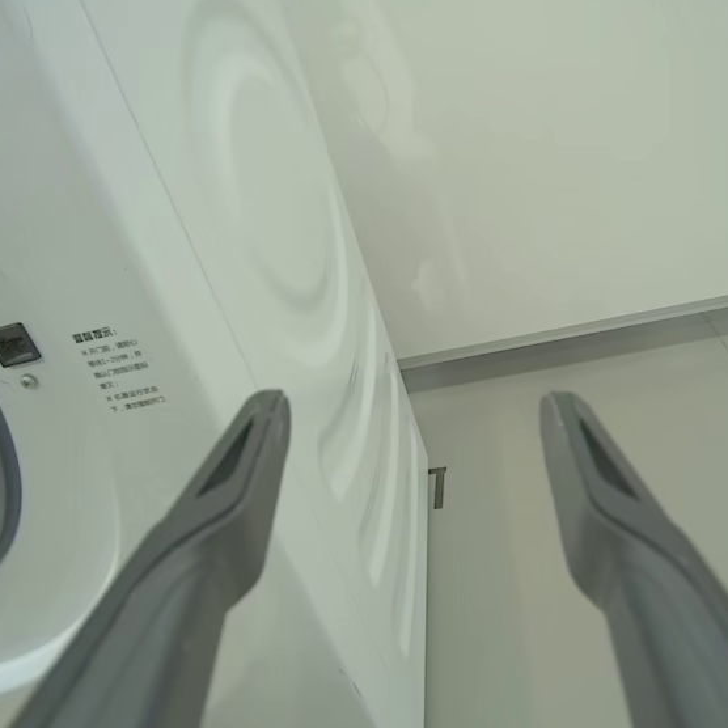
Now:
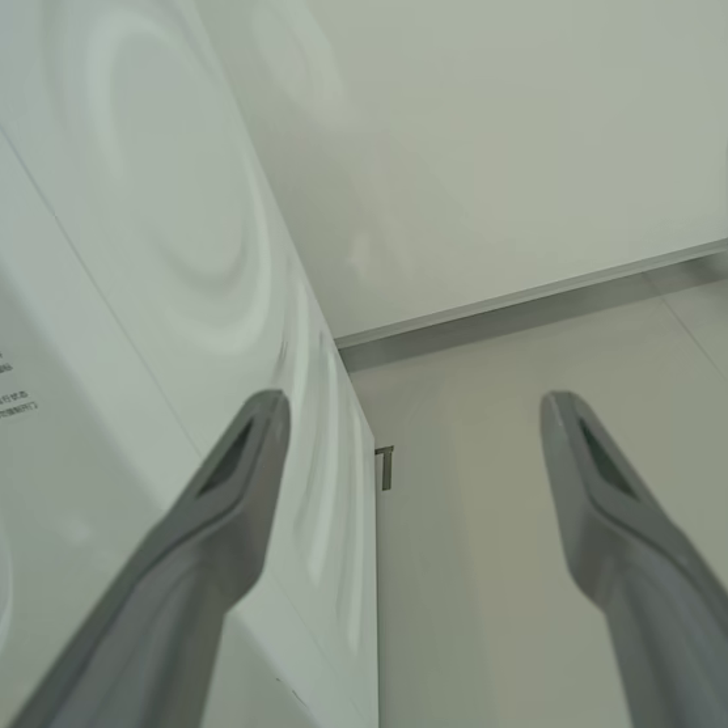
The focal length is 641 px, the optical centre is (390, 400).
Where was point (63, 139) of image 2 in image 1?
[195, 170]
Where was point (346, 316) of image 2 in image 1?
[408, 339]
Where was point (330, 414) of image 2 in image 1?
[392, 430]
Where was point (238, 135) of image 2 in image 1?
[325, 166]
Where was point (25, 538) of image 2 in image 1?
[135, 518]
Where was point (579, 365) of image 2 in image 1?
[630, 400]
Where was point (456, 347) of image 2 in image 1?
[511, 375]
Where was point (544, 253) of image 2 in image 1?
[604, 288]
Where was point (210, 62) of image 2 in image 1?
[304, 99]
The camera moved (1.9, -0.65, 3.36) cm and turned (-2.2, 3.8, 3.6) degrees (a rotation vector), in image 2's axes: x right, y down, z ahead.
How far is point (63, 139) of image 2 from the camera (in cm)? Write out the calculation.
In image 1: (195, 170)
Lens distortion: small
Without the rotation = (195, 170) rotated by (2.2, -3.8, -3.6) degrees = (129, 151)
Shift in x = 129 - 63 = 66 px
Pixels from centre = 129 - 390 = -261 px
Depth = (focal length × move right - pixels from centre × move ahead) / shift = (641 × 1.9 - (-261) × 3.36) / 66 = (1217.9 - (-876.96)) / 66 = 2094.86 / 66 = 31.7 cm
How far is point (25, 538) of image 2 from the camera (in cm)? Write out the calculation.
In image 1: (135, 518)
Lens distortion: small
Without the rotation = (135, 518) rotated by (2.2, -3.8, -3.6) degrees = (94, 513)
Shift in x = 94 - 25 = 69 px
Pixels from centre = 94 - 390 = -296 px
Depth = (focal length × move right - pixels from centre × move ahead) / shift = (641 × 1.9 - (-296) × 3.36) / 69 = (1217.9 - (-994.56)) / 69 = 2212.46 / 69 = 32.1 cm
